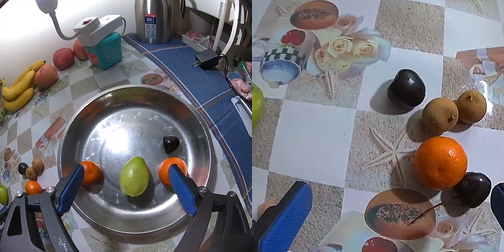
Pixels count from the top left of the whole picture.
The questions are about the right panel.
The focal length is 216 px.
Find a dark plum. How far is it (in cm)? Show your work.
Position in the image: (406, 91)
Edge pixels: (398, 106), (417, 74)
Span in pixels = √((417 - 398)² + (106 - 74)²) = 37 px
Physical span ≈ 2.8 cm
Distance from the camera = focal length · physical span / span in pixels = 216 · 2.8 / 37 = 16.3 cm
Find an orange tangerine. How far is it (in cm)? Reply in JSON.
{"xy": [439, 162], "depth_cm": 13.2}
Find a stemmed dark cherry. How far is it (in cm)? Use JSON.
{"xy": [472, 188], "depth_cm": 14.0}
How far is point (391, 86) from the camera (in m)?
0.16
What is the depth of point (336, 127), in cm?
16.4
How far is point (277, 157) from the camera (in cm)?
15.3
